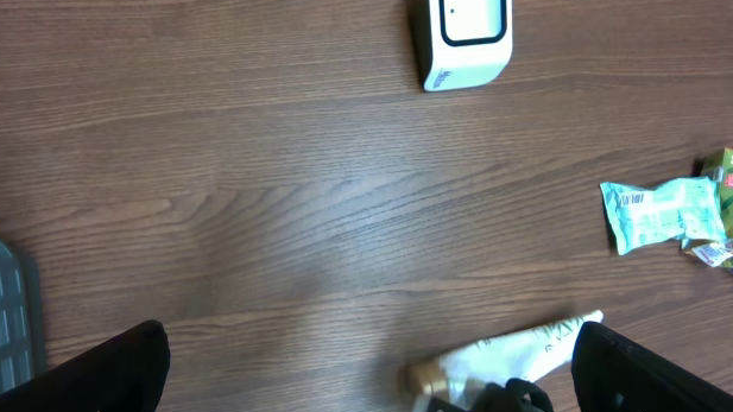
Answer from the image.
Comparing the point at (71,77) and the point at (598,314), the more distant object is the point at (598,314).
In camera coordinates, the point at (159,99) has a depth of 39.5 centimeters.
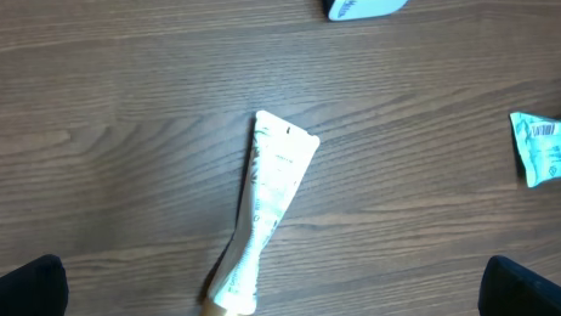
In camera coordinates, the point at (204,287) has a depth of 40.1 centimeters.
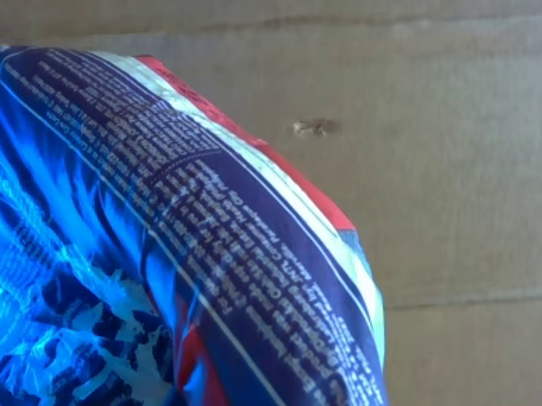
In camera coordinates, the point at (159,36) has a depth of 19.5 centimeters.
